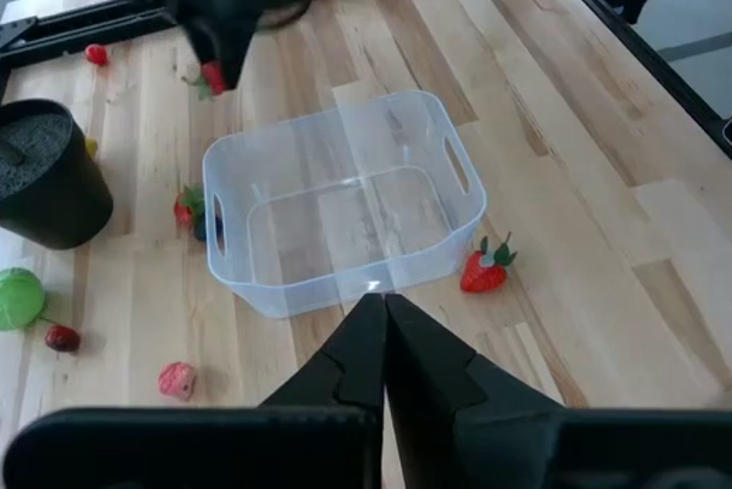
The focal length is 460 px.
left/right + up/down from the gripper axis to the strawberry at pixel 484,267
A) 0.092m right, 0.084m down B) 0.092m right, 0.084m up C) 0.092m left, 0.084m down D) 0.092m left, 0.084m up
A
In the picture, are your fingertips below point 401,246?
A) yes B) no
A
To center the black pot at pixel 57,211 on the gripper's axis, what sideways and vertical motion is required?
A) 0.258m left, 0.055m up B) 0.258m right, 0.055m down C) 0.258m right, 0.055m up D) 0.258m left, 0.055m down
D
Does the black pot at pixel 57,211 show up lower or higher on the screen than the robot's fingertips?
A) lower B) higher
B
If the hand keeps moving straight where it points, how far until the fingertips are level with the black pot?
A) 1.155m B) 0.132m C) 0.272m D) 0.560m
C
